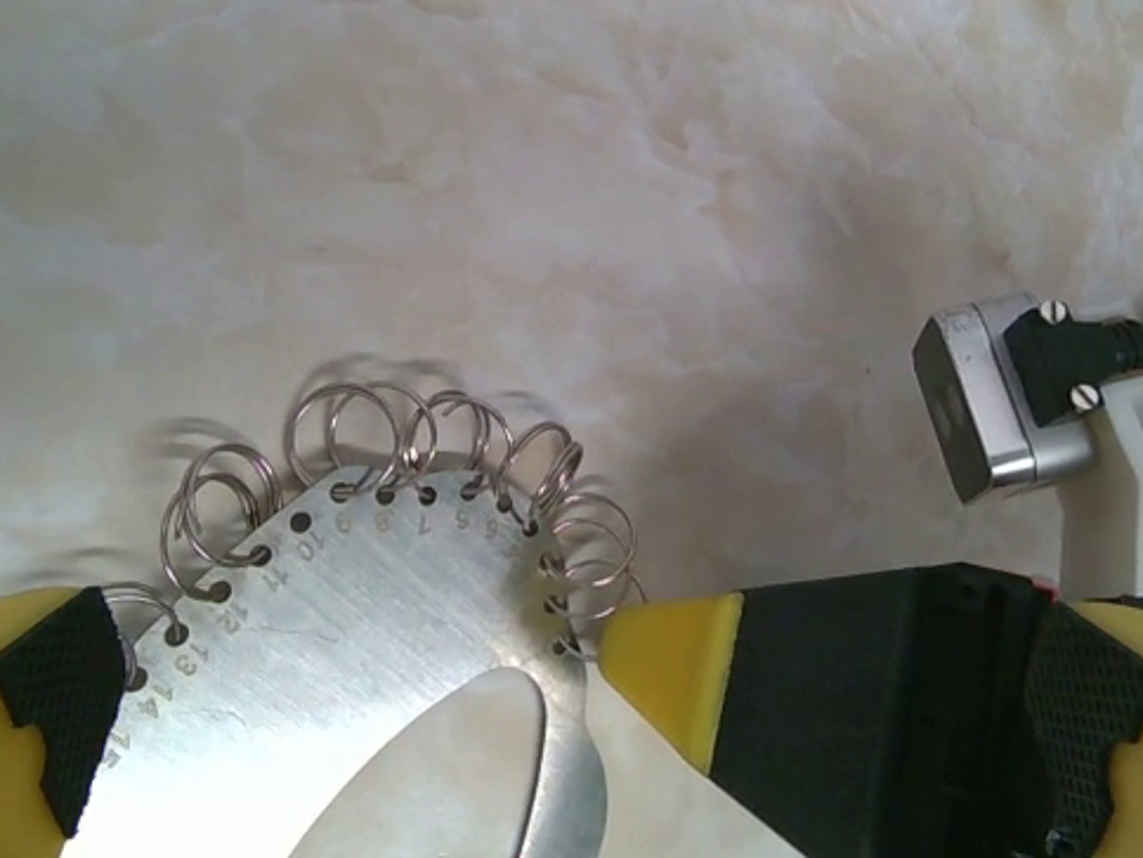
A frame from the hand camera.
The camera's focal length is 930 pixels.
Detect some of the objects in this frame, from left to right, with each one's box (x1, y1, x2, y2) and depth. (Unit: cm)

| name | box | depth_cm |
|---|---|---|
| metal ring | [179, 442, 281, 567] | 17.8 |
| metal ring | [427, 390, 515, 487] | 21.4 |

